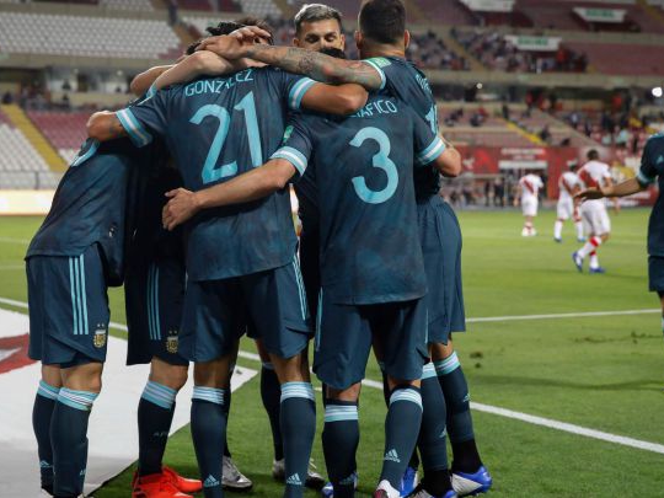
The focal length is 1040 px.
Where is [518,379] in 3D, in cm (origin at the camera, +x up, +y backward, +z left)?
(-102, -813, -146)

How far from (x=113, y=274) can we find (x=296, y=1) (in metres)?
62.0

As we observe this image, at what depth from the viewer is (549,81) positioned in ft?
217

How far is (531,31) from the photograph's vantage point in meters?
69.5

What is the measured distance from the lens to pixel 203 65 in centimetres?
439

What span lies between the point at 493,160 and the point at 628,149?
11549mm

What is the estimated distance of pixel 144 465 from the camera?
4.90 metres

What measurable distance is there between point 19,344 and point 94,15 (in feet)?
175

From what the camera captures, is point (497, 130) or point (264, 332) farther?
point (497, 130)

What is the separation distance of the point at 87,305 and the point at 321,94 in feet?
4.57

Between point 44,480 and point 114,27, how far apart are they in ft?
187

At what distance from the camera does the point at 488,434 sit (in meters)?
6.25

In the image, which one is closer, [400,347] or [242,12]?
[400,347]

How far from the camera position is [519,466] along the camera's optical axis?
5.48m

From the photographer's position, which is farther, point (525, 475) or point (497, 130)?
point (497, 130)

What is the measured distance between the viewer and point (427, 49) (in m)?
63.9

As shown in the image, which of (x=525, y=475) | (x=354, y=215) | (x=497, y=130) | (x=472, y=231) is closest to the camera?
(x=354, y=215)

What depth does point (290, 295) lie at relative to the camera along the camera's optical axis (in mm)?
4446

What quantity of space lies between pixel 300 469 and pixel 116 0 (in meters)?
60.8

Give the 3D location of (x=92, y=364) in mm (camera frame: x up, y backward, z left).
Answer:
(-516, -4641, 1068)

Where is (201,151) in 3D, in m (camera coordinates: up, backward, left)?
(0.41, -4.41, 0.56)

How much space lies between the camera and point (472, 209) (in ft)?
155

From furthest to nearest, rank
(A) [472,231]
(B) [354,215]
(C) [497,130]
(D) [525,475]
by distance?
(C) [497,130]
(A) [472,231]
(D) [525,475]
(B) [354,215]
